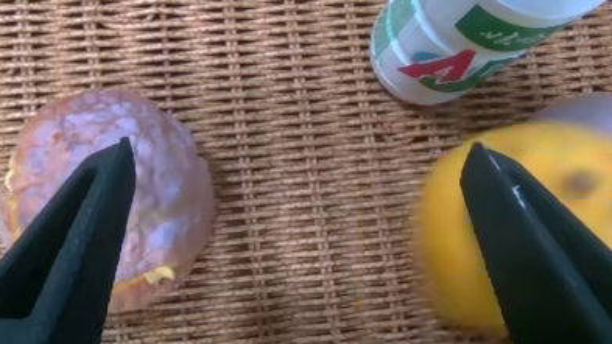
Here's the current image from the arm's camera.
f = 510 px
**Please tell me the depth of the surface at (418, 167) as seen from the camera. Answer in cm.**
about 23.3 cm

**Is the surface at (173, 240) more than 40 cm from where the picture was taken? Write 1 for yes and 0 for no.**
0

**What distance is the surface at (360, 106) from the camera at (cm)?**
about 23.2 cm

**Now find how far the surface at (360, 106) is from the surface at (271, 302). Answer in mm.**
about 95 mm

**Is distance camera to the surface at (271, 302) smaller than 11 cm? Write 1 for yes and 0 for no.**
0

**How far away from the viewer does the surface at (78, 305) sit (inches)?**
about 3.3 in

